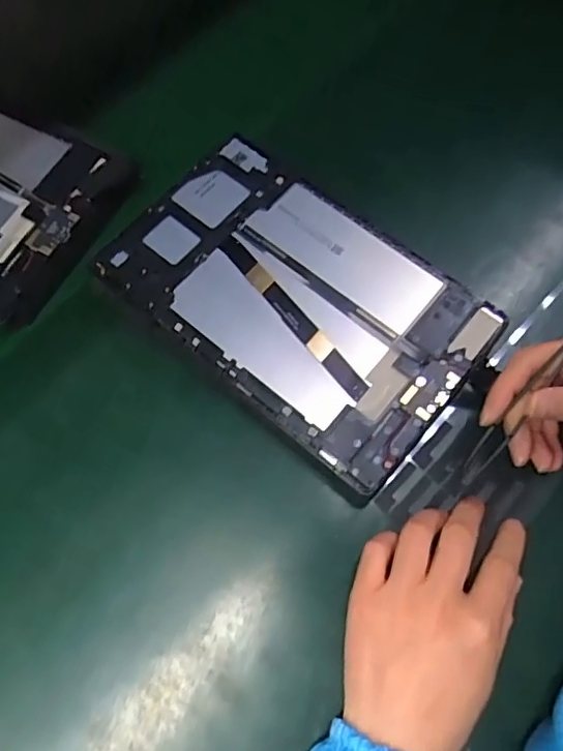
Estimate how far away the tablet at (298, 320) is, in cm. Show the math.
Endpoints: (172, 187), (439, 414)
Actual size: about 23.1 cm
Apparent size = sqrt((439 - 172)^2 + (414 - 187)^2) = 350 px
Focal length: about 580 px
Distance = focal length * actual size / apparent size = 580 * 23.1 / 350 = 38.3 cm
